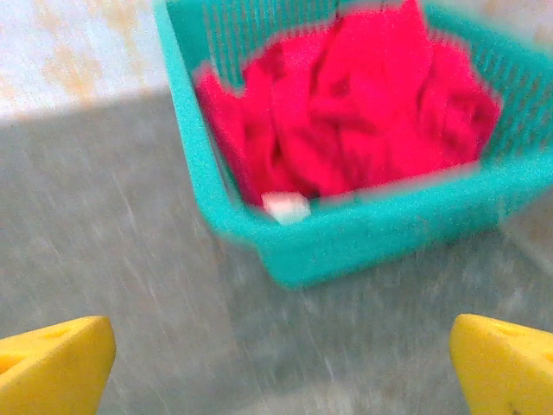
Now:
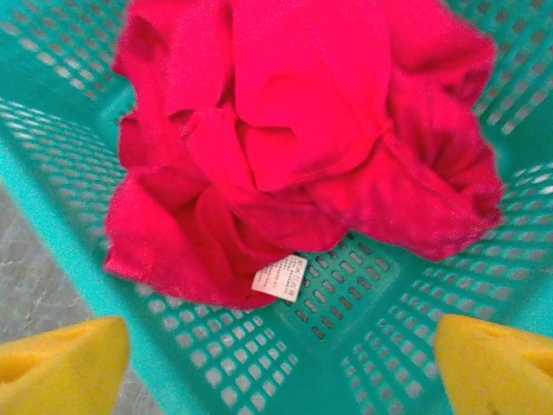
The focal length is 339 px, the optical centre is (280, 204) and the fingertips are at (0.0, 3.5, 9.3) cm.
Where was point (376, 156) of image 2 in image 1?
[399, 126]
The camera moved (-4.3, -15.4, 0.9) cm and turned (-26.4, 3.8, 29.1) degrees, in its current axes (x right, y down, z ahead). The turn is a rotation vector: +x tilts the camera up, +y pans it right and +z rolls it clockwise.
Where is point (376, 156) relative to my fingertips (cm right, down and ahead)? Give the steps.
Same point in image 1: (399, 126)
Lens distortion: small
Without the rotation = (399, 126) rotated by (26.4, -3.8, -29.1) degrees = (293, -126)
Shift in y = -126 - 156 = -282 px
Pixels from centre = -126 - 204 = -330 px
Depth = (focal length * move down - pixels from centre * move ahead) / shift = (339 * (-15.4) - (-330) * 0.9) / (-282) = (-5220.6 - (-297)) / (-282) = -4923.6 / (-282) = 17.5 cm
Right of the camera = (x - centre x) * depth / focal length = (376 - 280) * 17.5 / 339 = 5.0 cm
Down from the camera = (y - centre y) * depth / focal length = (156 - 204) * 17.5 / 339 = -2.5 cm
From the fingertips = (right, down, depth) - fingertips = (5.0, -2.5, 17.5) - (0.0, 3.5, 9.3) = (5.0, -6.0, 8.2) cm
Between the fingers? no
